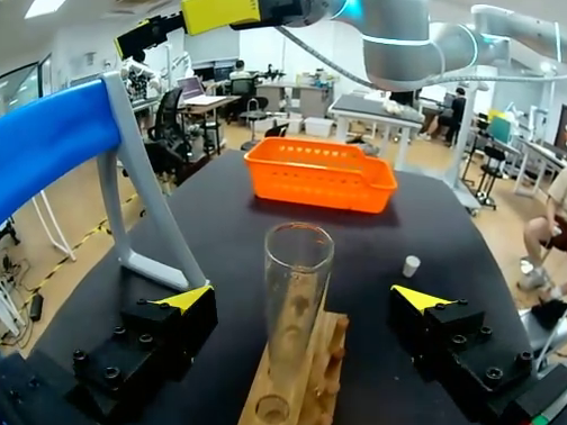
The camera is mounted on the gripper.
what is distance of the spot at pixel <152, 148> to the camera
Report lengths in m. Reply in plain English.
Seen from the camera, the spot at pixel <152, 148> lies at a depth of 1.323 metres.
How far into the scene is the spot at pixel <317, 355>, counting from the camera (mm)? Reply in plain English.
The distance between the lens and the spot at pixel <317, 355> is 209 millimetres.
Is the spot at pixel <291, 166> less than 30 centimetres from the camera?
No.
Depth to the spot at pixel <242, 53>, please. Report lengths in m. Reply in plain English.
The range from the camera to the spot at pixel <242, 53> is 4.490 metres.
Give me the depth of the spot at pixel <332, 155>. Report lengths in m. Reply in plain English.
Looking through the camera, the spot at pixel <332, 155> is about 0.534 metres away.
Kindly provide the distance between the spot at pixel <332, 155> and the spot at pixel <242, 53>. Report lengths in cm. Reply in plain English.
Straight-line distance, the spot at pixel <332, 155> to the spot at pixel <242, 53>: 536.7 centimetres.
